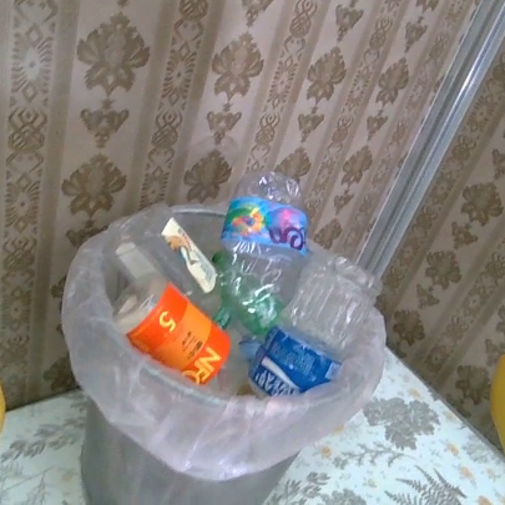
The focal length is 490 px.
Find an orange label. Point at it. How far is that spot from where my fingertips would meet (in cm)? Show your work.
Where the fingertips would meet: at (243, 384), depth ≈ 9.4 cm
Orange label: at (177, 336), depth ≈ 36.5 cm
Forward = object depth - fingertip depth = 36.5 - 9.4 = 27.1 cm
Right of the fingertips ≈ -4.4 cm
Down from the fingertips ≈ 6.3 cm
Distance = √(forward² + right² + down²) = √(27.1² + (-4.4)² + 6.3²) = 28.2 cm
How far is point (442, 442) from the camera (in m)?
0.707
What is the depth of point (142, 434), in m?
0.328
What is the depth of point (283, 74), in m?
0.563
